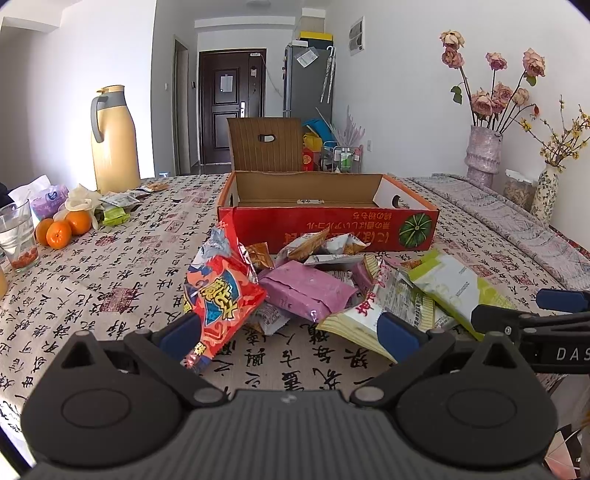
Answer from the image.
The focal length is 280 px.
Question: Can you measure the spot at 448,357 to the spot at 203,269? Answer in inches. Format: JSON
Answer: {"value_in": 8.6}

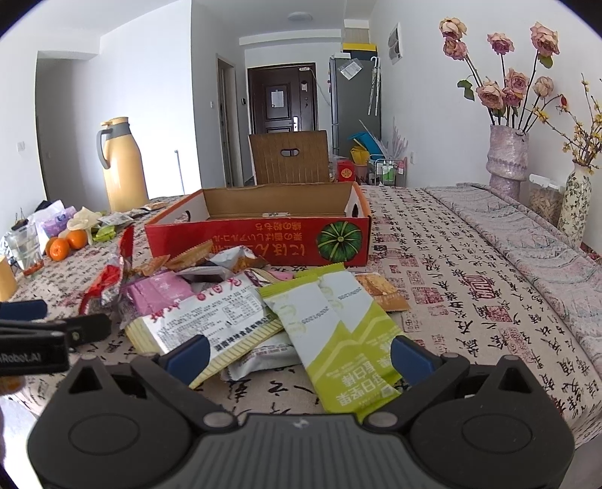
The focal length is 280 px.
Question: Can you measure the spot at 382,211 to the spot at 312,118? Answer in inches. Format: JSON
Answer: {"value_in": 175.2}

